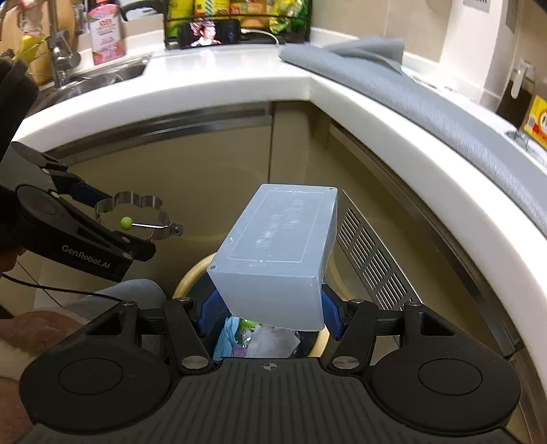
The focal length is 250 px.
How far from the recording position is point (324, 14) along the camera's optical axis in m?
0.531

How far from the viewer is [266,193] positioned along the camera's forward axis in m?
0.169

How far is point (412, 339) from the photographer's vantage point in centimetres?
6.5

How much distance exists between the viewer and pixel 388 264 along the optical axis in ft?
0.975

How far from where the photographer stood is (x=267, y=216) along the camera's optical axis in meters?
0.146

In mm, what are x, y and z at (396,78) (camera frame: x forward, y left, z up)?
(358, -219, 267)

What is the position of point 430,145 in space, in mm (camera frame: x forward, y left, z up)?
(193, -144, 76)

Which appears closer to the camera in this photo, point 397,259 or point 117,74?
point 397,259

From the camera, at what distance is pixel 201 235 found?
18.66 inches

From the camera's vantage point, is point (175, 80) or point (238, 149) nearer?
point (175, 80)

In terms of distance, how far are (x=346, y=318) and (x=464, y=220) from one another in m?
0.145

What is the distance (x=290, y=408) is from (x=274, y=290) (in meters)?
0.070

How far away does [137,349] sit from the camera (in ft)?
0.189

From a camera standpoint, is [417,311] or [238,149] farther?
[238,149]

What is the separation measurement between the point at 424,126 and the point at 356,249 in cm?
20.1

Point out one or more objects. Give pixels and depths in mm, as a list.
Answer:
- translucent plastic box (277, 252): 120 mm

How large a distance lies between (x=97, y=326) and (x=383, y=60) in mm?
571

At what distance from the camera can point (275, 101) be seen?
1.086 ft
